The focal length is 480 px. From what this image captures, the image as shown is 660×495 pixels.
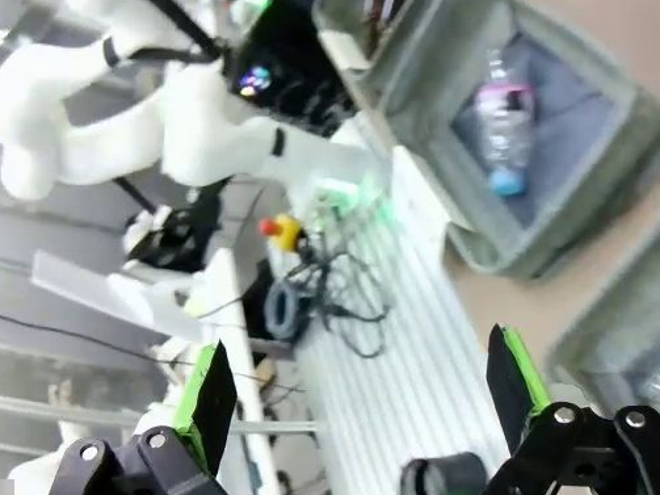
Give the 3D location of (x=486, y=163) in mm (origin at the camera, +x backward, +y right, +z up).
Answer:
(-529, 181, 97)

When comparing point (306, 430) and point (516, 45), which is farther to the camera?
point (306, 430)

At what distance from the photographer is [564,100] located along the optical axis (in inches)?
17.75

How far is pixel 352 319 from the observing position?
907 mm

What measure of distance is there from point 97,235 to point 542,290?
3.97 meters

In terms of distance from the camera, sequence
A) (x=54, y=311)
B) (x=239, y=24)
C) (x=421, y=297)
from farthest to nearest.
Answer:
(x=54, y=311) → (x=239, y=24) → (x=421, y=297)

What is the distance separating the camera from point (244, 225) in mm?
3105

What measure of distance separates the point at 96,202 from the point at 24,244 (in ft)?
2.95

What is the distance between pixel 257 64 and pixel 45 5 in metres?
3.85

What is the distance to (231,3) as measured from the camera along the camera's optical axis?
5.969ft

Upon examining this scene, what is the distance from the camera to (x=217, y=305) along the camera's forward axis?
1.15 metres

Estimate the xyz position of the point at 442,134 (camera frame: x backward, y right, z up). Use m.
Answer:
(-0.589, 0.144, 0.144)

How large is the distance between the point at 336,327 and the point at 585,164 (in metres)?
0.68

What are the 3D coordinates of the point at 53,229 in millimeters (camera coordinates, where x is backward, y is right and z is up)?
(-3435, -2243, 138)

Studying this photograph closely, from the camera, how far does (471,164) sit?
1.793 ft

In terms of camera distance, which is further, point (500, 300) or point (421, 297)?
point (421, 297)

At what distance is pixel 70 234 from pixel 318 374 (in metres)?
3.36

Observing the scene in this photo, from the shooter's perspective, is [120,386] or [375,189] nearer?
[375,189]

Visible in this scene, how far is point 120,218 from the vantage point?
4021 mm

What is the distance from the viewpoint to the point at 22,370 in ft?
8.74

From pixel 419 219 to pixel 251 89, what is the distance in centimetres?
210.6

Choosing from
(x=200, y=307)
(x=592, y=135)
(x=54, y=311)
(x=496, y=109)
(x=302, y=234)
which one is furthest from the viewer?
(x=54, y=311)

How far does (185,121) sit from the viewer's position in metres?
0.79
